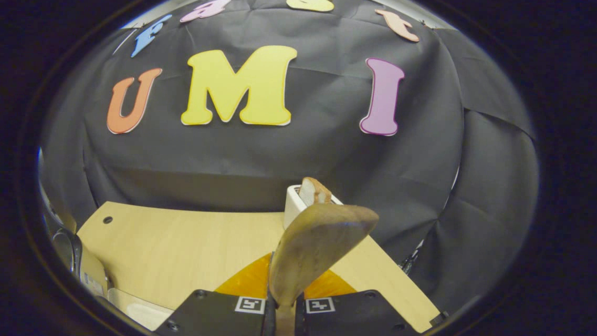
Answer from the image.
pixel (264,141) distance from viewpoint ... 19.6 inches
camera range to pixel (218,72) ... 16.9 inches
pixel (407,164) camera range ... 21.9 inches
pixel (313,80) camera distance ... 18.0 inches
